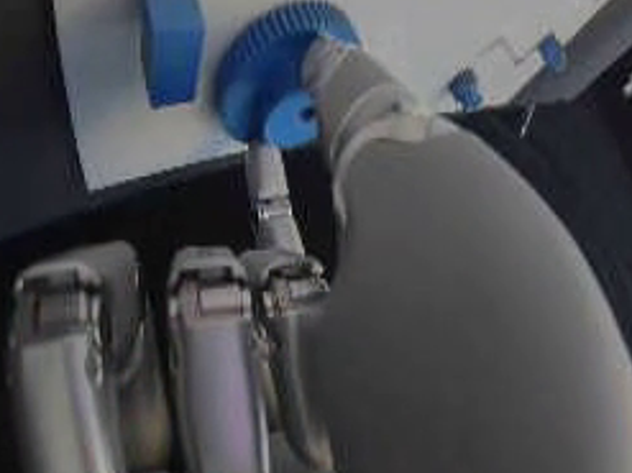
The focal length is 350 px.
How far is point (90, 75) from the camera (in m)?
0.085
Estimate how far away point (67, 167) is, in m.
0.112
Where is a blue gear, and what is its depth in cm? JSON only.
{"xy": [257, 88], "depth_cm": 12.5}
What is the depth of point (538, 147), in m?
1.217
